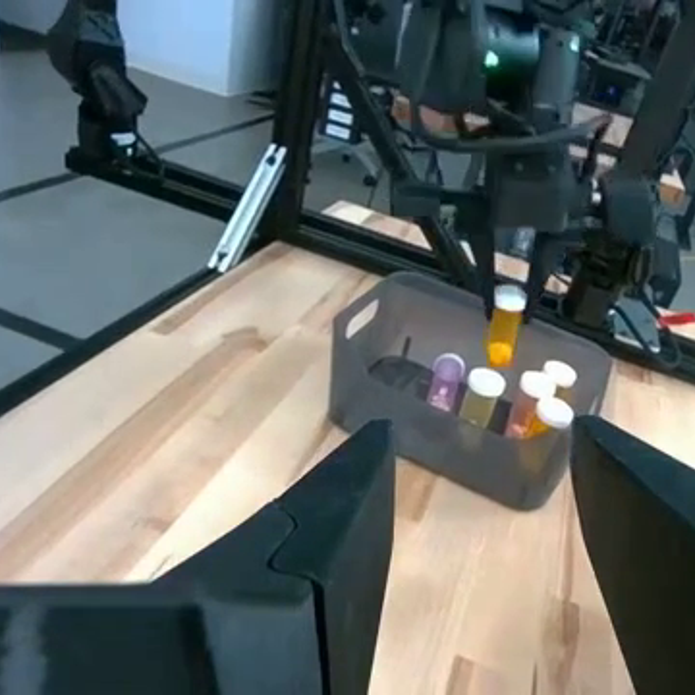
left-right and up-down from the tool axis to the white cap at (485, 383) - 23 mm right, 128 mm down.
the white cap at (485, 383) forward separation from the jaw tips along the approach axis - 315 mm.
